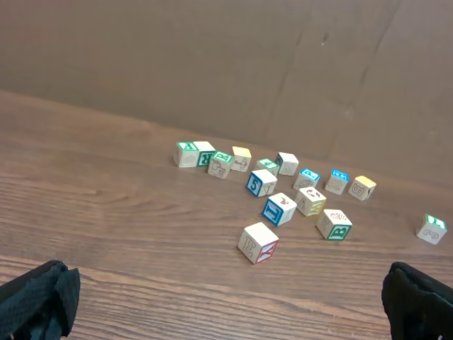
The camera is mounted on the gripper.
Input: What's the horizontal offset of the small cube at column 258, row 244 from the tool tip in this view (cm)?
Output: 4.2 cm to the right
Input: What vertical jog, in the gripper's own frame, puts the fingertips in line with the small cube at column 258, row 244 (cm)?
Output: 14.7 cm down
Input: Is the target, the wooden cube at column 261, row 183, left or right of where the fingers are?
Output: right
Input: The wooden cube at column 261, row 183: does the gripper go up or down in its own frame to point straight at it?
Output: down
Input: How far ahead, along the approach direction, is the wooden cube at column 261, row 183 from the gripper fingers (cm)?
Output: ~33.2 cm
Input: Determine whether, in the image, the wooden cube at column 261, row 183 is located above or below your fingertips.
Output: above
